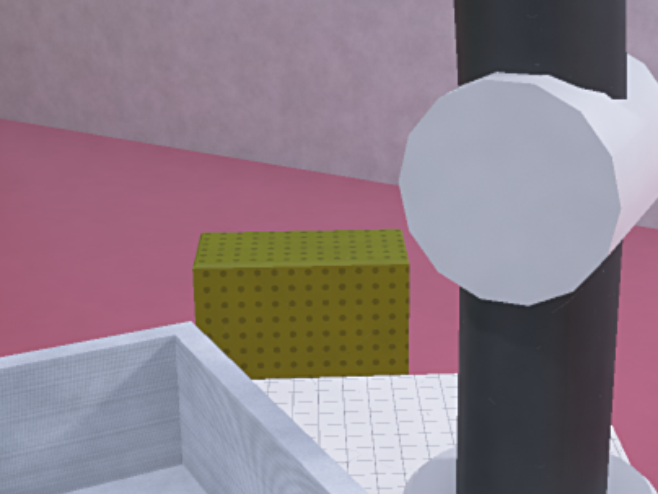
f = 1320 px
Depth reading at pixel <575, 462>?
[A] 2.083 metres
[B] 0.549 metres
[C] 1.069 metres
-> B
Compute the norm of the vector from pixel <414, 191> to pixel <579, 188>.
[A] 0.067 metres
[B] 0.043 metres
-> A
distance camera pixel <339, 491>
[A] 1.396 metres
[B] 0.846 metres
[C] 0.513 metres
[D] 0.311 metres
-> C
